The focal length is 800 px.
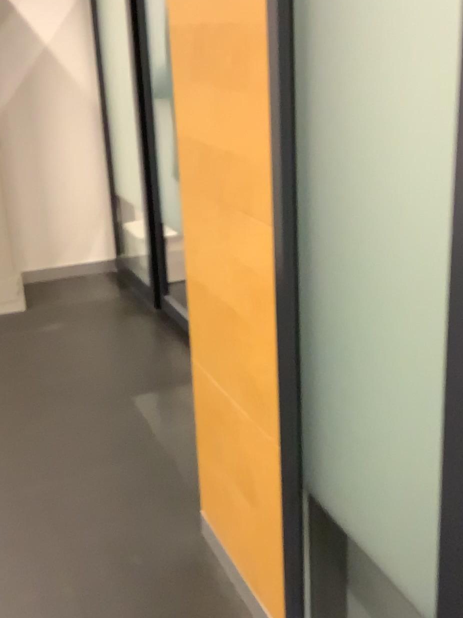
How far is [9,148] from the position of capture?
473cm

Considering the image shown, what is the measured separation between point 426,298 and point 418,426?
21 cm

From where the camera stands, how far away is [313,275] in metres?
1.52

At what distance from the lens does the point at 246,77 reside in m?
1.61

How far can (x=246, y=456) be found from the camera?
1.98 metres

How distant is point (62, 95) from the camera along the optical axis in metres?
4.76

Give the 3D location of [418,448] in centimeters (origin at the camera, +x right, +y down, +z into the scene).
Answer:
(29, 22, 125)

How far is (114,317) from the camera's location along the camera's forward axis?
170 inches

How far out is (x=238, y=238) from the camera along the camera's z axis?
70.9 inches

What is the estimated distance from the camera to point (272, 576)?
78.0 inches

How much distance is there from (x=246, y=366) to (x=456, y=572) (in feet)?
2.63

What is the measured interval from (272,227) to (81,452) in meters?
1.65

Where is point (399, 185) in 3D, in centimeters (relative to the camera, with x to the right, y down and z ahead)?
(25, -18, 119)

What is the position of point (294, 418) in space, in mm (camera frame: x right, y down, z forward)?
(131, 227, 1666)

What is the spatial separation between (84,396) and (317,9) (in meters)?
2.34

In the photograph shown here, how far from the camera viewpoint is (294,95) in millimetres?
1461

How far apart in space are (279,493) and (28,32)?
12.1 ft
